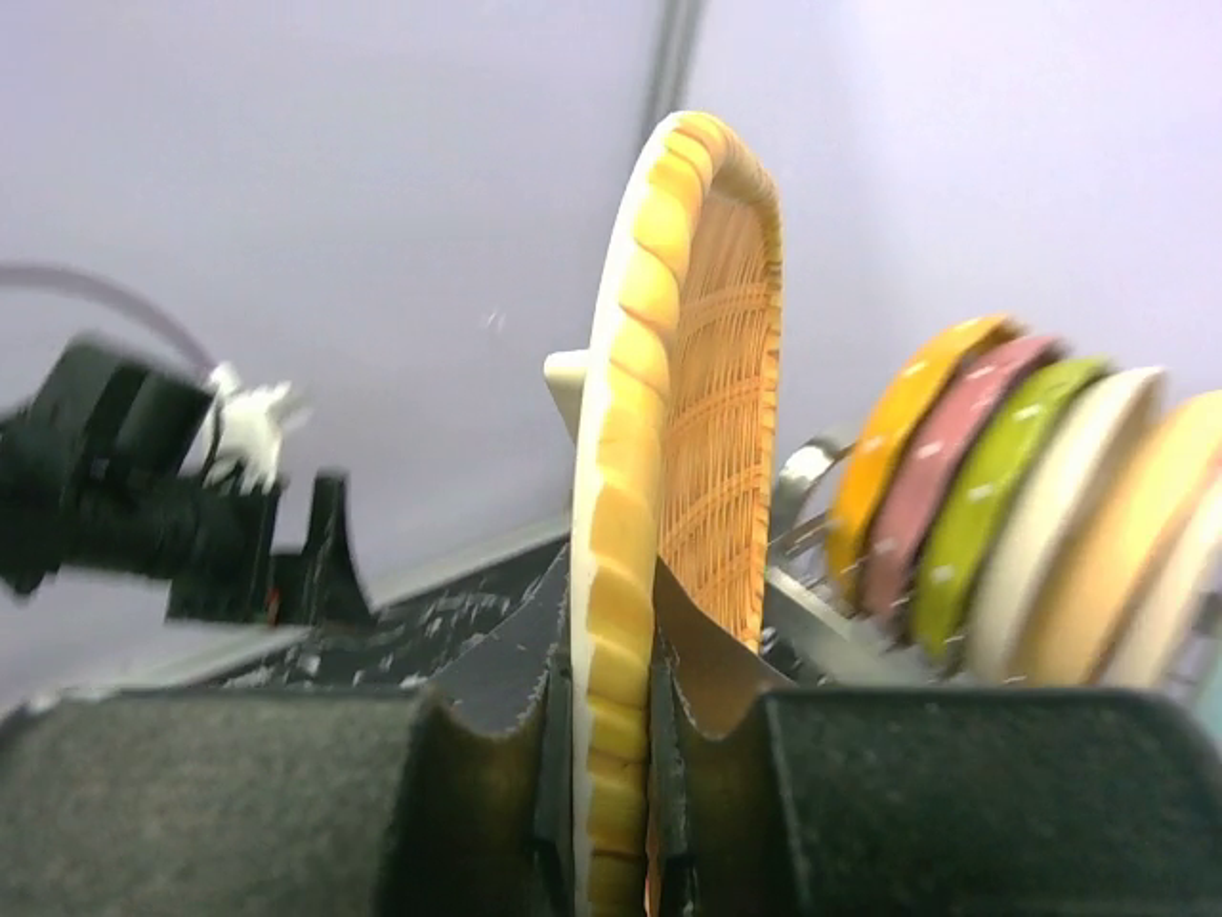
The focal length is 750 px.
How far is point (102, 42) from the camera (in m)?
0.49
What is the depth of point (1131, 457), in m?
0.32
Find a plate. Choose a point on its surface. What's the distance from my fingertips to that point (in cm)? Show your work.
Where the fingertips would meet: pixel (609, 564), depth ≈ 14.9 cm
Plate: pixel (1100, 430), depth ≈ 32.6 cm
Ahead = object depth − fingertip depth = 32.6 − 14.9 = 17.7 cm
Right of the fingertips ≈ 21.4 cm
Down from the fingertips ≈ -3.5 cm
Total distance = √(ahead² + right² + down²) = √(17.7² + 21.4² + (-3.5)²) = 28.0 cm
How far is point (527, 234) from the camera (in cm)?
78.8
